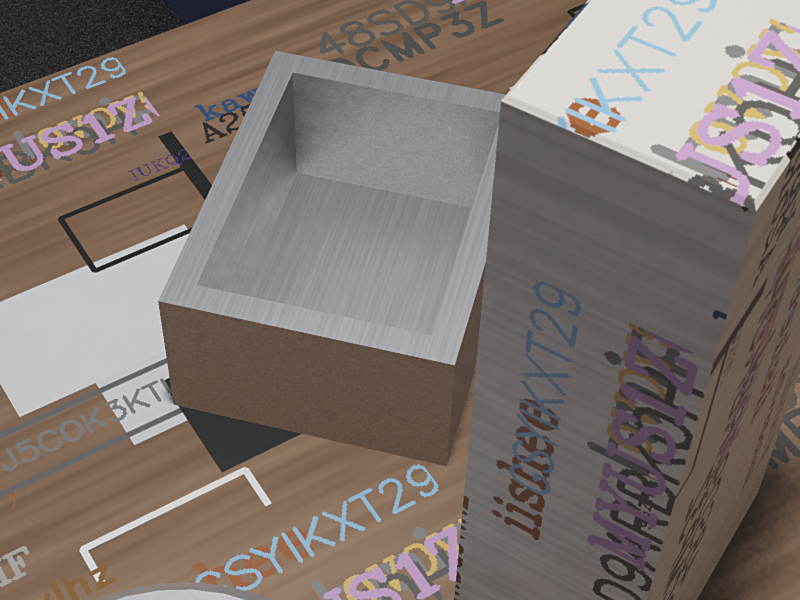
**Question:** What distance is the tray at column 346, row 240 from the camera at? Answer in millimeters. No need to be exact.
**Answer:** 432

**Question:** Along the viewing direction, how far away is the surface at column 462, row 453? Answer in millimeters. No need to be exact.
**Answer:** 391

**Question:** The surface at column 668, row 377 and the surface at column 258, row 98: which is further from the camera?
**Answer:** surface at column 258, row 98

